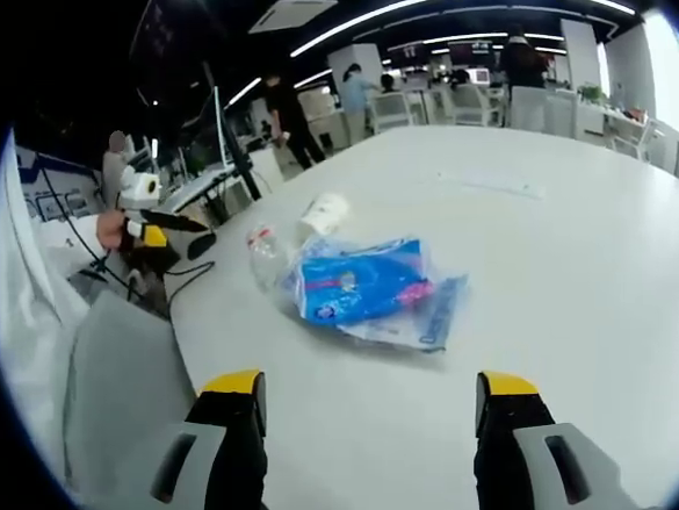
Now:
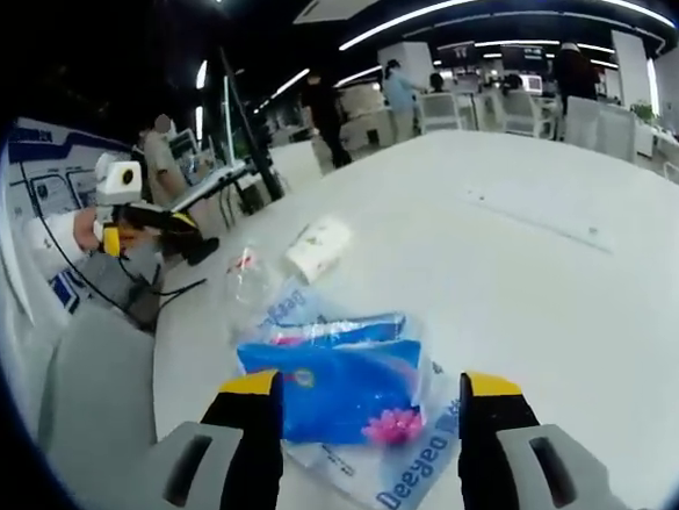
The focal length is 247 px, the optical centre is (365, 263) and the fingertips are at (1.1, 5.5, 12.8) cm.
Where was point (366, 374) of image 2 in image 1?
[389, 268]
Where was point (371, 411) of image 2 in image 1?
[398, 290]
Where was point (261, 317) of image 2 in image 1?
[298, 259]
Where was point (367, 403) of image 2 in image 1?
[394, 285]
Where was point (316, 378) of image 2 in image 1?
[356, 278]
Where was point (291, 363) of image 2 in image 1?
[340, 268]
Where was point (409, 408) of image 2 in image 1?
[421, 281]
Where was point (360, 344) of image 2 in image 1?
[381, 252]
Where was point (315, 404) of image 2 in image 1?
[359, 295]
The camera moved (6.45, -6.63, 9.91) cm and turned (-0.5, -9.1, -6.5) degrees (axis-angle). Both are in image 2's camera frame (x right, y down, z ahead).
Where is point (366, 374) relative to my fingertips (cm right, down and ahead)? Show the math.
Same point in image 1: (389, 268)
Lens distortion: too large to triangulate
Depth by eye ~ 15.2 cm
Right of the camera ~ 0.1 cm
Down from the camera ~ 7.4 cm
Offset = (right, down, depth) - fingertips = (0.1, 7.4, 15.2) - (1.1, 5.5, 12.8) = (-1.0, 1.9, 2.4) cm
If I closed now, would that point be between the fingertips? no
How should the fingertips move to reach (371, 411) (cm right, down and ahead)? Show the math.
Same point in image 1: (398, 290)
Lens distortion: too large to triangulate
Depth by eye ~ 13.8 cm
Right of the camera ~ 0.4 cm
Down from the camera ~ 9.6 cm
Offset = (right, down, depth) - fingertips = (0.4, 9.6, 13.8) - (1.1, 5.5, 12.8) = (-0.7, 4.1, 1.0) cm
If I closed now, would that point be between the fingertips? no
